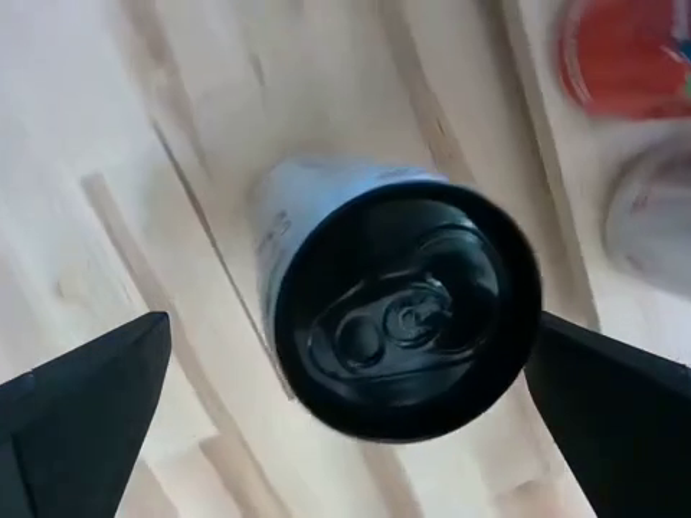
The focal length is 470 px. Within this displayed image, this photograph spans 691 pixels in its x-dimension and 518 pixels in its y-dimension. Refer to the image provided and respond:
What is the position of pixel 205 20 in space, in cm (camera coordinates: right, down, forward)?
(-6.4, -10.9, 21.1)

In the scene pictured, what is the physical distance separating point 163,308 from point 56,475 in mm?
186

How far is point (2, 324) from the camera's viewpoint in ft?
0.732

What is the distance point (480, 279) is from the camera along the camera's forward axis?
0.322ft

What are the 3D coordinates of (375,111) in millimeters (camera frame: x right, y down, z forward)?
(14, -74, 237)

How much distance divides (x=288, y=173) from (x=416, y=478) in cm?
21.7

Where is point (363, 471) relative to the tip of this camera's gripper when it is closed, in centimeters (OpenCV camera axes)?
(0.8, 11.3, 18.2)

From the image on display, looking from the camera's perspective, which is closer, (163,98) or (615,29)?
(615,29)

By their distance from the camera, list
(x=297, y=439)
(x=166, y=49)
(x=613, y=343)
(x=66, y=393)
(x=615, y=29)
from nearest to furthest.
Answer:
(x=66, y=393)
(x=613, y=343)
(x=615, y=29)
(x=166, y=49)
(x=297, y=439)

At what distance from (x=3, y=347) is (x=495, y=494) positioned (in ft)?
1.017

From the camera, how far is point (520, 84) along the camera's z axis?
24.7cm

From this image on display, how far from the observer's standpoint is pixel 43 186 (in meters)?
0.213

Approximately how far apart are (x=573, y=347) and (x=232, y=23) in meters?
0.198

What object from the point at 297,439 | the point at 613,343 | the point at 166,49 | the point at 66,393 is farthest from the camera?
the point at 297,439

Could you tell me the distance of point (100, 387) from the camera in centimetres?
7.2

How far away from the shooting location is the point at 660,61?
15.1 cm

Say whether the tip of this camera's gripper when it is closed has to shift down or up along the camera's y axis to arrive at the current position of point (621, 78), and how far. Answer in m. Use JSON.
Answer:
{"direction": "up", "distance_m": 0.081}

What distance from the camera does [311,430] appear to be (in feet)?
0.910

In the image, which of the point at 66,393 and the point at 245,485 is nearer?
the point at 66,393

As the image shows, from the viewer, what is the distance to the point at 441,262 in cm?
9.6

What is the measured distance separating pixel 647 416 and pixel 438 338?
0.122 ft

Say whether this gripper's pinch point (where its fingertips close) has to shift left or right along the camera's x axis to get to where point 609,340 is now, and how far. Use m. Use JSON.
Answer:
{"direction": "right", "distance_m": 0.050}

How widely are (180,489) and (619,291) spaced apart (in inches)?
10.31

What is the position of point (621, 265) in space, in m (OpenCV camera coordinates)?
(0.122, 0.003, 0.217)

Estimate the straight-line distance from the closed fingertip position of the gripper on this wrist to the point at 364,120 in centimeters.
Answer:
15.6

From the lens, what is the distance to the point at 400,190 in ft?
0.300

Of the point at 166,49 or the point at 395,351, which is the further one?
the point at 166,49
